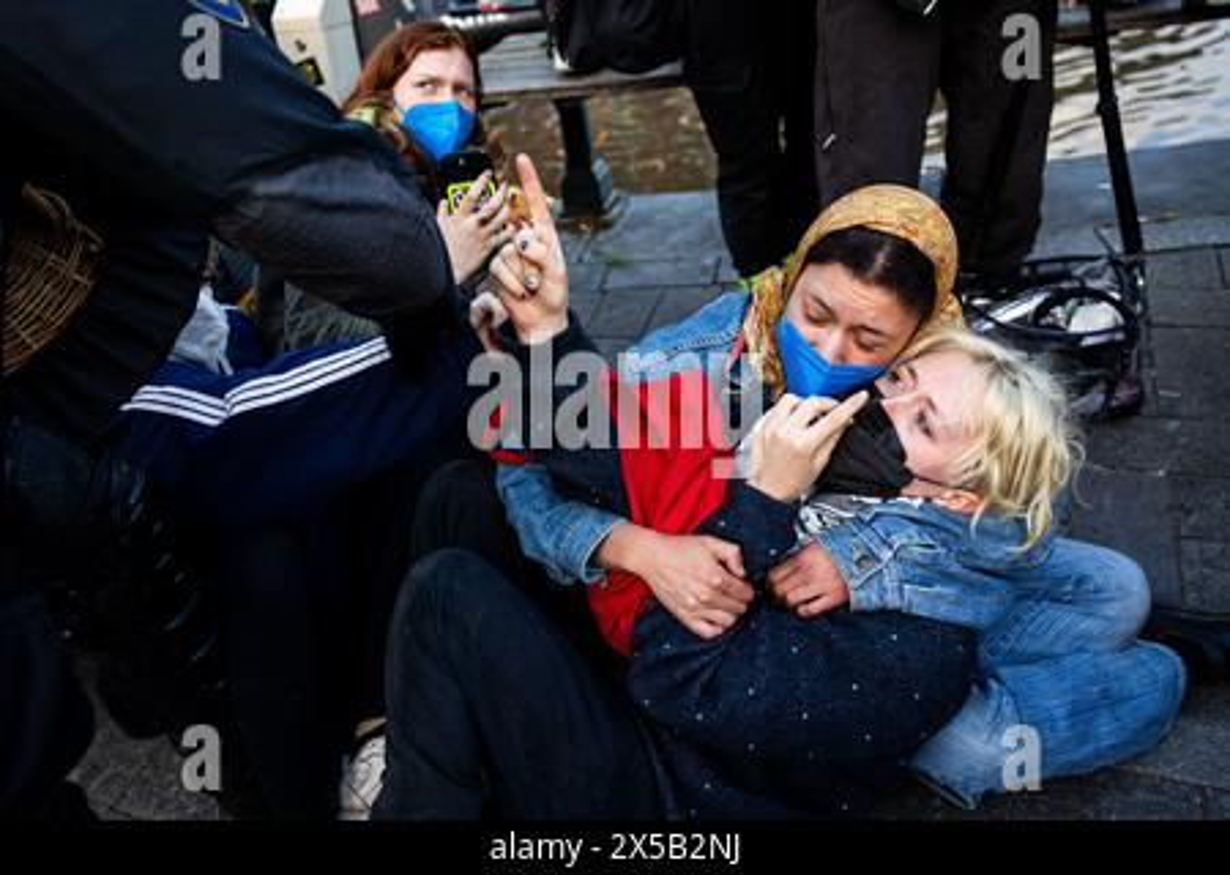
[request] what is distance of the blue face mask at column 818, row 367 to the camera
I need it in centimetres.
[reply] 205.9
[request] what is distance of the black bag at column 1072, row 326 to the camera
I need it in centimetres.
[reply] 257.3
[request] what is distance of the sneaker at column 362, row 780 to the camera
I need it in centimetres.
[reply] 208.1
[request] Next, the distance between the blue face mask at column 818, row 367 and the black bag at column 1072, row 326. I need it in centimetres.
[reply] 72.6
